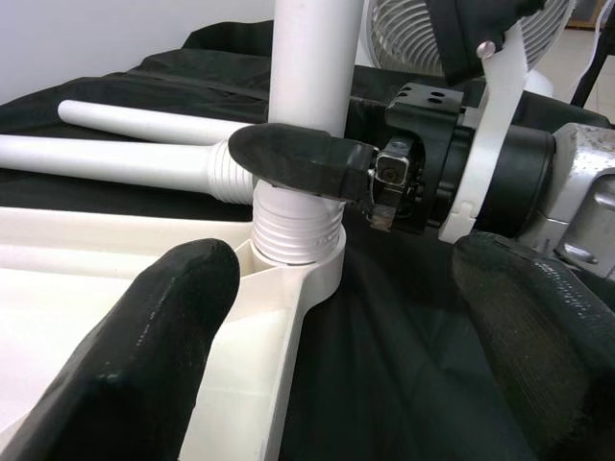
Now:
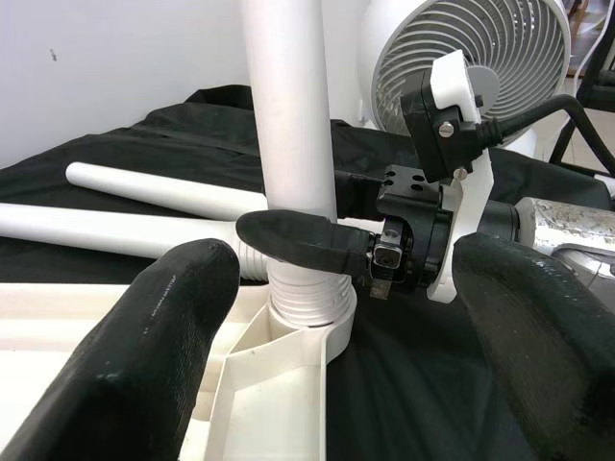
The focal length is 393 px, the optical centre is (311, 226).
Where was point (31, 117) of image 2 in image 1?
[21, 54]
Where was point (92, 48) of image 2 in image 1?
out of view
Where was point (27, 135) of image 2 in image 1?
[18, 73]
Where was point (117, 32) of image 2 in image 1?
out of view
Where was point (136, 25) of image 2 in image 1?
out of view
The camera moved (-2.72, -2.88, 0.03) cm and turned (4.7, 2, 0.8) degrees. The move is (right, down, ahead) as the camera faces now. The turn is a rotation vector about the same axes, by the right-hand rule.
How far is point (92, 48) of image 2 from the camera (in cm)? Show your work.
Match in image 1: out of view, so can't triangulate
Estimated depth ≈ 48.7 cm
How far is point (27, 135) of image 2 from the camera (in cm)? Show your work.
Match in image 1: (18, 73)
Lens distortion: small
Without the rotation = (18, 73) rotated by (-4.7, -2, -0.8) degrees = (3, 110)
Parallax in y = 110 − 135 = -25 px
Pixels from centre = 110 − 226 = -116 px
Depth = (focal length × move down − pixels from centre × move ahead) / parallax = (393 × (-2.88) − (-116) × 0.03) / (-25) = (-1131.84 − (-3.48)) / (-25) = -1128.36 / (-25) = 45.1 cm
